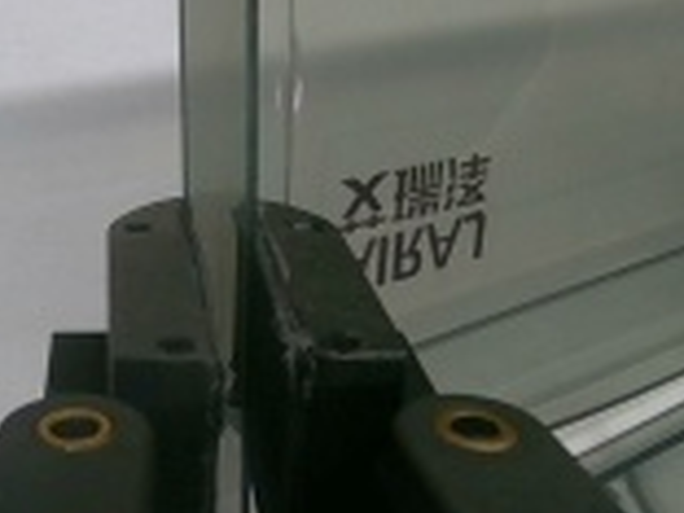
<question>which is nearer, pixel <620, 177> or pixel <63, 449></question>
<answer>pixel <63, 449></answer>
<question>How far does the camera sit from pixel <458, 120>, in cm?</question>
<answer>15.3 centimetres</answer>
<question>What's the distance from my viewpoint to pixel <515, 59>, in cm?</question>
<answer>15.8 centimetres</answer>
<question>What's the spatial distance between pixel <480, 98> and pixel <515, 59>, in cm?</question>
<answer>0.9 centimetres</answer>
